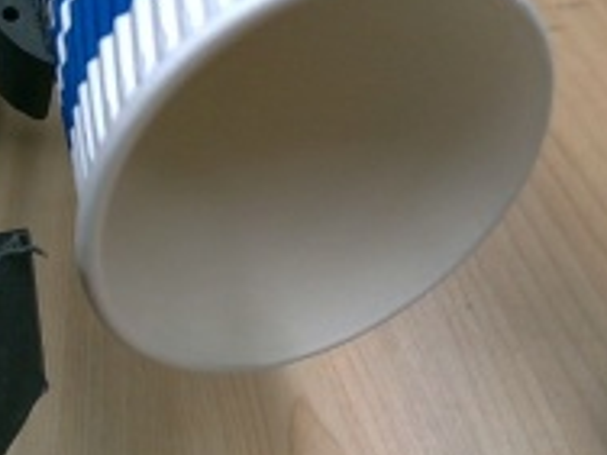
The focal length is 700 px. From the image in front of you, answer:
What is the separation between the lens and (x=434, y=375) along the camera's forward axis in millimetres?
228

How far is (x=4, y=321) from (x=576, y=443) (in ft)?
0.60

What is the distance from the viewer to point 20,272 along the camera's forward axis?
0.270 ft

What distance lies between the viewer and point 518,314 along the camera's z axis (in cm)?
24.3

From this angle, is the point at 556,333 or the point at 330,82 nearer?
the point at 330,82

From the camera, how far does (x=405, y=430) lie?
0.706 ft

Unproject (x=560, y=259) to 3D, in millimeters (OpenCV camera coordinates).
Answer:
(93, 12, 258)

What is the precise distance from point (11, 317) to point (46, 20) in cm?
6.5

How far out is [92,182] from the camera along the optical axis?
8.8 cm

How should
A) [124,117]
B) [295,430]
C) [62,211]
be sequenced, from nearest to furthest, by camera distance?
[124,117], [295,430], [62,211]

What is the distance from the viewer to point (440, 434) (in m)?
0.21

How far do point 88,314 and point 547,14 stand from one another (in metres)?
0.28

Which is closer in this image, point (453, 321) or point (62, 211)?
point (453, 321)

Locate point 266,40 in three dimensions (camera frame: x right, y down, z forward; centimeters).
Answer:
(-0.5, -2.6, 9.6)

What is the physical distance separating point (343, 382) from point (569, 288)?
0.289 feet

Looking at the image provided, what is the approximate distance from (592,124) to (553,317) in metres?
0.11

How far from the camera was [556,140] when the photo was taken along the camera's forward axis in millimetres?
304

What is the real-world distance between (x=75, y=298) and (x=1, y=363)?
0.614 ft

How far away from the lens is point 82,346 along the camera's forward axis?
0.790 ft

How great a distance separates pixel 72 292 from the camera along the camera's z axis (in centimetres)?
25.8

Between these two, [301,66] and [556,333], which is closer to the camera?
[301,66]

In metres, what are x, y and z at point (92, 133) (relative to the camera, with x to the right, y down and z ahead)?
(-0.028, -0.012, 0.090)

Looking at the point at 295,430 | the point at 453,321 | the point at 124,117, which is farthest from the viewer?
the point at 453,321
